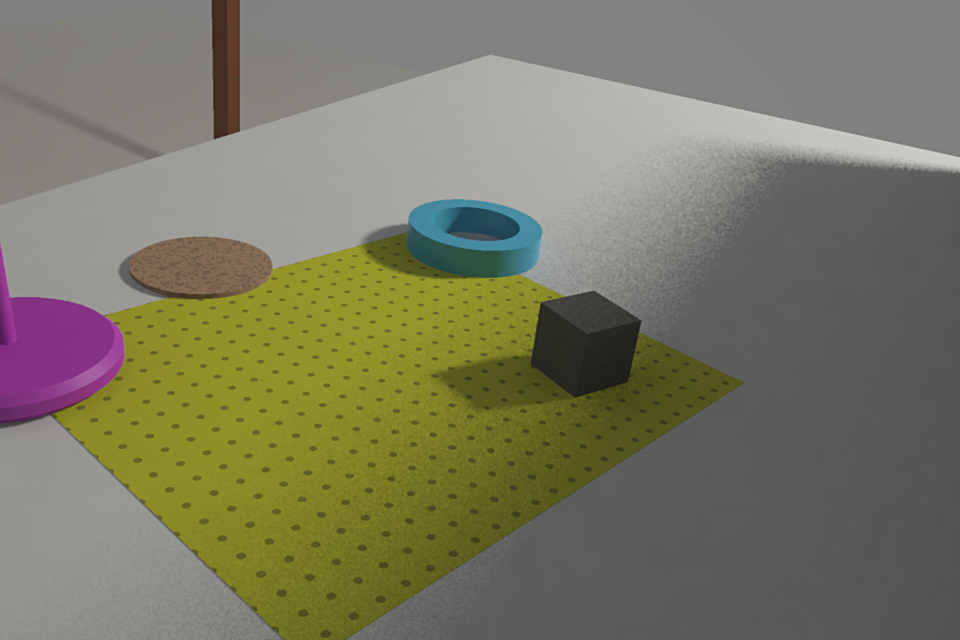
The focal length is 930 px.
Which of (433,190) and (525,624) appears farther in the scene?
(433,190)

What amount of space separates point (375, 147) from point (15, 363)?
22.01 inches

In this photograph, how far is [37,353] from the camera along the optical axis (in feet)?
1.773

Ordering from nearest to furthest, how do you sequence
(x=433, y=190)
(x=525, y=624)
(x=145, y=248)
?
1. (x=525, y=624)
2. (x=145, y=248)
3. (x=433, y=190)

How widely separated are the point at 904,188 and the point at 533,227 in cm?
57.5

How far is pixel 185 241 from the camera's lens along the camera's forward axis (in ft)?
2.413

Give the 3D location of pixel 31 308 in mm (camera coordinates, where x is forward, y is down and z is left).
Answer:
(586, -7, 283)

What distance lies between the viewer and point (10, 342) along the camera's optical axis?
54.6 centimetres

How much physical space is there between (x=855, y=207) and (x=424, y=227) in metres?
0.536

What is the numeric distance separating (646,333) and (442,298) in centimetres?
15.6

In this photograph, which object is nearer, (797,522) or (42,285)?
(797,522)

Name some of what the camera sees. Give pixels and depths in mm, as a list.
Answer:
- coaster (200, 267): 697 mm

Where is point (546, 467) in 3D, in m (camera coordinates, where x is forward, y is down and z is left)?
(0.530, 0.084, -0.038)

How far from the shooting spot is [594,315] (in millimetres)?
603

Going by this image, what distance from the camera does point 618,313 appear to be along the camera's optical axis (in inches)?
24.02

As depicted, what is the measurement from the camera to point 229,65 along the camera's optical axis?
3224mm

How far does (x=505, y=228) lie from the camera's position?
2.684 ft

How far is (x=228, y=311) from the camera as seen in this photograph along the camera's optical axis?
0.650 m
